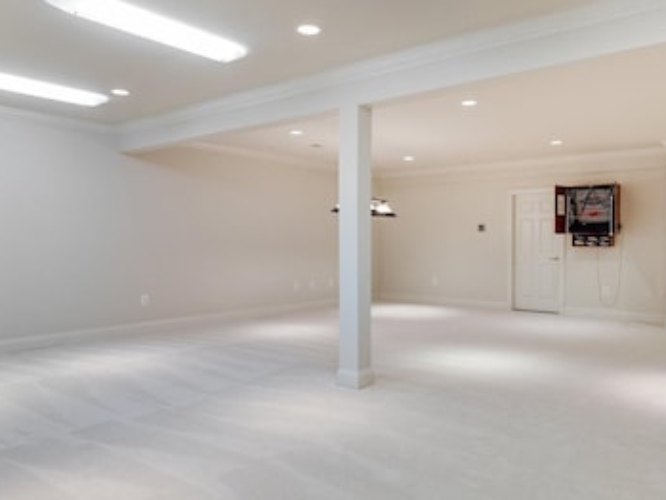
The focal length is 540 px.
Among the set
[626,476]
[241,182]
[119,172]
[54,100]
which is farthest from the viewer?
[241,182]

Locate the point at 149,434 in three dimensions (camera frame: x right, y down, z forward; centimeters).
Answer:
(-115, 117, 350)

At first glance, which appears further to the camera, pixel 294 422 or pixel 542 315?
pixel 542 315

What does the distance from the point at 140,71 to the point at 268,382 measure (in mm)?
2906

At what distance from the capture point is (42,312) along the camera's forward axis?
651cm

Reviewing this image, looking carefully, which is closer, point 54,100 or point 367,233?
point 367,233

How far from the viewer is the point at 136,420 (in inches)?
149

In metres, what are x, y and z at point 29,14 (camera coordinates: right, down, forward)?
(-1.96, -1.53, 3.62)

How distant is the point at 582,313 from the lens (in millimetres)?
8777

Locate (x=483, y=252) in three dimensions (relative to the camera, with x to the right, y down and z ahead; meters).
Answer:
(2.80, 0.05, 9.94)

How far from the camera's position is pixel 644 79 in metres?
4.57

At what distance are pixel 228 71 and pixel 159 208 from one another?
335 cm

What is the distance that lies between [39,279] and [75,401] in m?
2.77

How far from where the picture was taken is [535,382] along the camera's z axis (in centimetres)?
460

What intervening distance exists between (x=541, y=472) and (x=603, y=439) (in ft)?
2.34

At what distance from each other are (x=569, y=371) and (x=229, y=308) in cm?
514

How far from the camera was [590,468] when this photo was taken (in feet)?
9.36

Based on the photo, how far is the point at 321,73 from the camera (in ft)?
15.5

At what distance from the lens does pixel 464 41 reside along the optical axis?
3.84 metres

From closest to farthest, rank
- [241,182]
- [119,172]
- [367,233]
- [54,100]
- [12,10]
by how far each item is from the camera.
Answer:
1. [12,10]
2. [367,233]
3. [54,100]
4. [119,172]
5. [241,182]

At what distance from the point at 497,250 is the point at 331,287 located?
3114 mm

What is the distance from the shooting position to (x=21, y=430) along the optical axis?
3.63 metres
